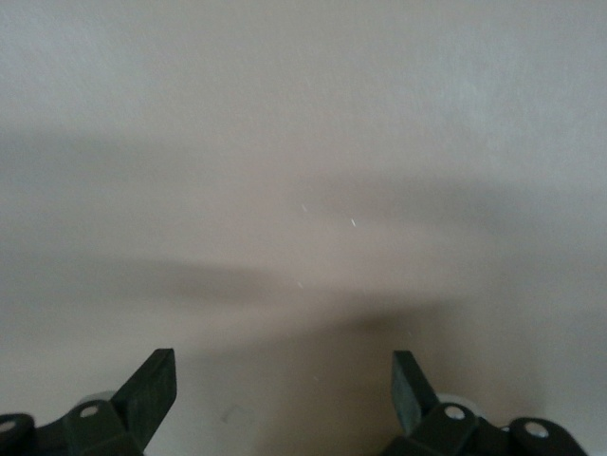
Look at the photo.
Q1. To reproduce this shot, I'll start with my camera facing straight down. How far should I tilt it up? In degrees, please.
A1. 16 degrees.

